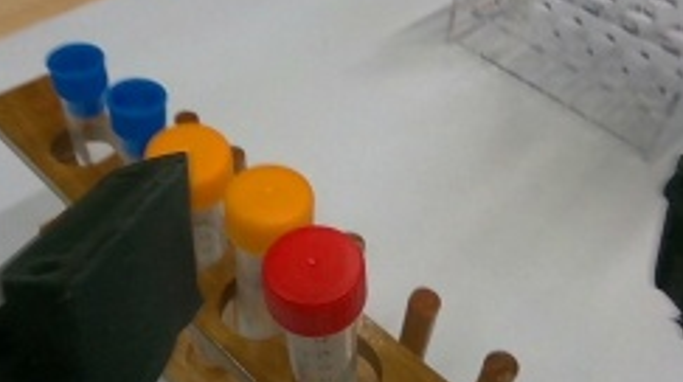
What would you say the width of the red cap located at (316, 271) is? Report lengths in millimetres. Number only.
20

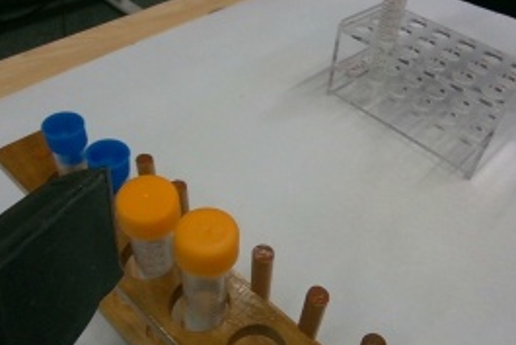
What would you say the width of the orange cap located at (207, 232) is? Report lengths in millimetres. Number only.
20

